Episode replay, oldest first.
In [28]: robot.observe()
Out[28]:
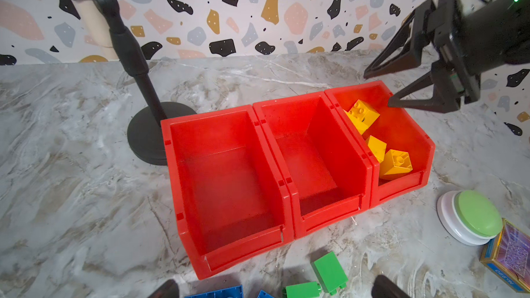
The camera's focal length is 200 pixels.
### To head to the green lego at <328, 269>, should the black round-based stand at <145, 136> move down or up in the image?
down

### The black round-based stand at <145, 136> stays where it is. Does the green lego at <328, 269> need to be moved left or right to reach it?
left

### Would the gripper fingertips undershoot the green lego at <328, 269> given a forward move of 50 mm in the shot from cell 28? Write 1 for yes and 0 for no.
1

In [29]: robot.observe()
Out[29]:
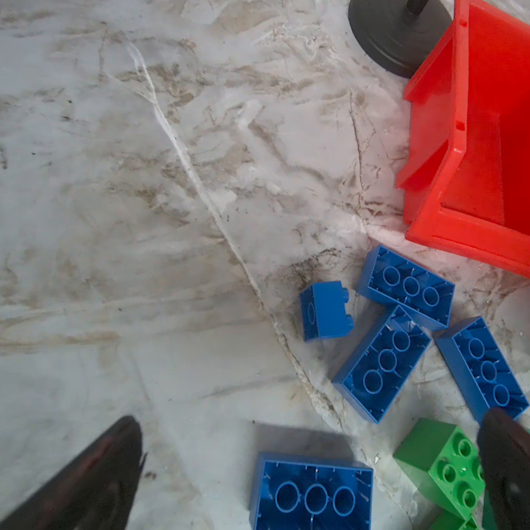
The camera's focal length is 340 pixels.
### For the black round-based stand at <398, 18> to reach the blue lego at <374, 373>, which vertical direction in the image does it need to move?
down

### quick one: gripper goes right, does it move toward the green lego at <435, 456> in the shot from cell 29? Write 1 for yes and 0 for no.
1

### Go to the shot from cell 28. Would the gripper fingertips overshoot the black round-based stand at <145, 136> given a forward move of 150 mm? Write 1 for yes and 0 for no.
0

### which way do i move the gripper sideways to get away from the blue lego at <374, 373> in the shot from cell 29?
left

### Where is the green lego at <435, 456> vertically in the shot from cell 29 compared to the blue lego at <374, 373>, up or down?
down

